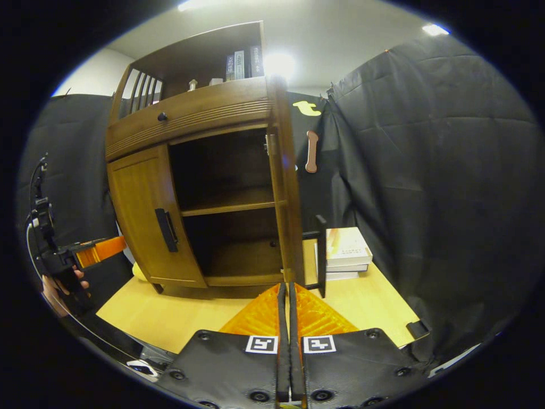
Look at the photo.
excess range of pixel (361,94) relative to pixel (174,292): 25.3 cm
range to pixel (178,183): 48.4 cm
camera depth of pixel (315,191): 121.2 cm
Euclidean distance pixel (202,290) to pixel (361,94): 147.4 cm
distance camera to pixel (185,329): 40.3 cm
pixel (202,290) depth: 62.3 cm
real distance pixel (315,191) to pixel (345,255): 70.4 cm
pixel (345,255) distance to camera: 57.8 cm
